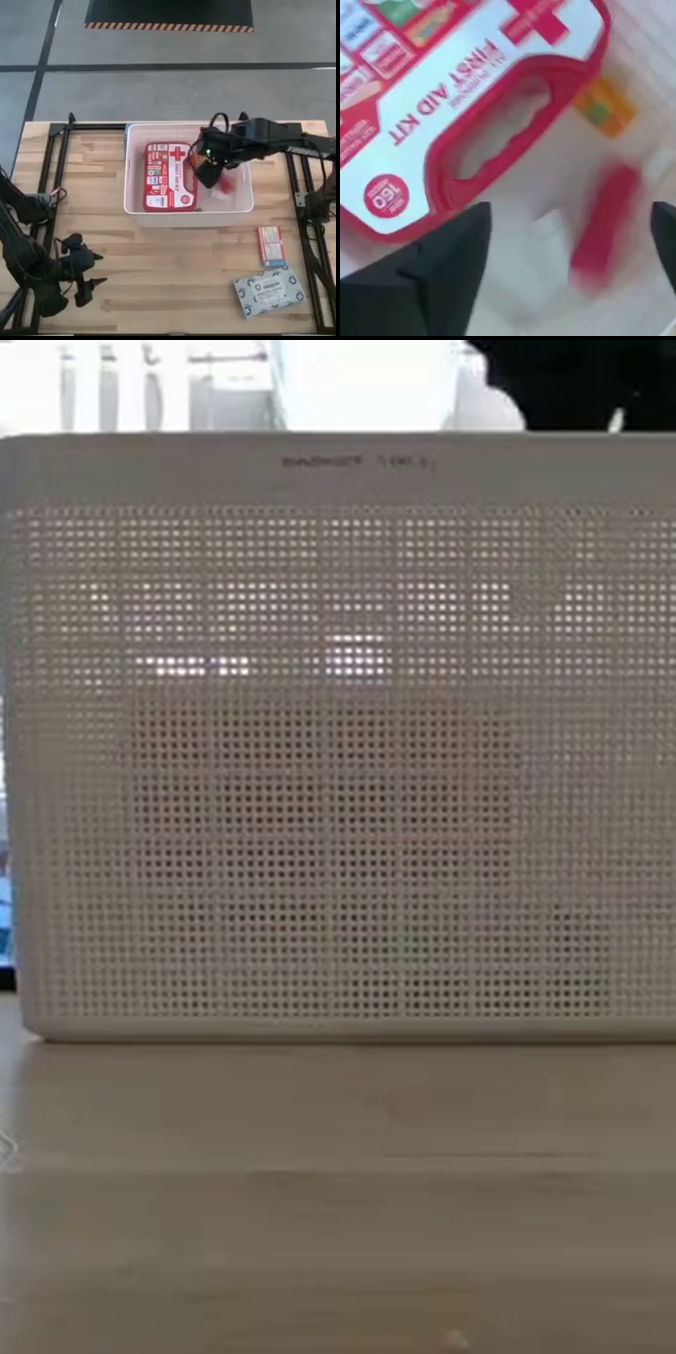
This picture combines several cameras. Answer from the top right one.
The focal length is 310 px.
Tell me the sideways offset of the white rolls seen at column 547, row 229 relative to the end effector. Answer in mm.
Left: 14 mm.
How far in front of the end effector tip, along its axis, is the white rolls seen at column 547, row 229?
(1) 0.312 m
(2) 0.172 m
(2)
